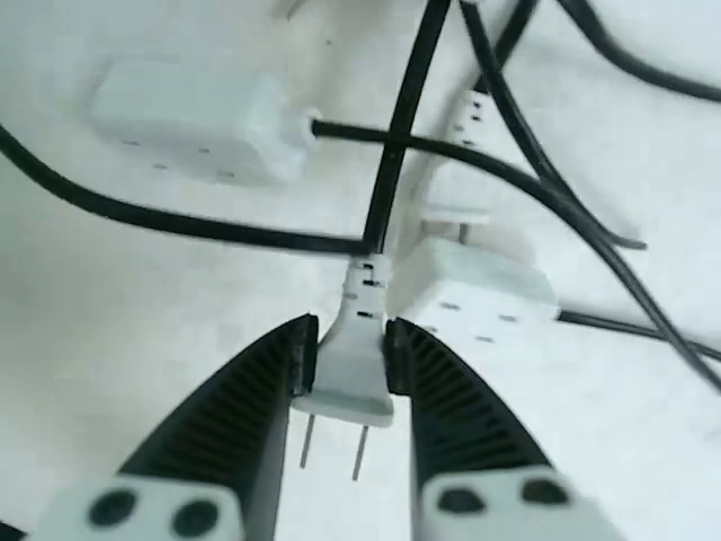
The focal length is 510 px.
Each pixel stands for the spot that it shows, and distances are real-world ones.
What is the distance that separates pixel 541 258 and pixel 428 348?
0.075 m

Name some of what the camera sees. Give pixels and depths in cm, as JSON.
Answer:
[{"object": "white plug", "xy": [353, 372], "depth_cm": 12.4}, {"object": "socket block", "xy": [479, 294], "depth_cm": 14.6}]

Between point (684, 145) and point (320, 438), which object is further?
point (320, 438)

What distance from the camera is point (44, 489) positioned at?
23.1cm

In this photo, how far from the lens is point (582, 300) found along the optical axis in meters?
0.184

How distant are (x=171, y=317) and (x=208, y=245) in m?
0.034

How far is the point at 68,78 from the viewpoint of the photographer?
14.8cm

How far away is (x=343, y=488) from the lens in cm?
23.0

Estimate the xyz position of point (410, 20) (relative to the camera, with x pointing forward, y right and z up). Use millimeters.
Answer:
(139, 11, 68)

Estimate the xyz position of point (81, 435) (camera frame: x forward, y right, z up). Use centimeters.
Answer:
(21.5, -12.2, -6.9)

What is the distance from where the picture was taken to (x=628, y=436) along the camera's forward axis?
0.216 metres

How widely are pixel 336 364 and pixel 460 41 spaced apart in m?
0.095

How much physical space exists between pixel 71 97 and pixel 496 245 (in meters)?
0.140

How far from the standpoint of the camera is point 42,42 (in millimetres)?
143

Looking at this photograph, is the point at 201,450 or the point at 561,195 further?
the point at 561,195

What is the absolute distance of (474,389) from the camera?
0.341 ft

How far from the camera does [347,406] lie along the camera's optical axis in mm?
120

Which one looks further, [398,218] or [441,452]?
[398,218]
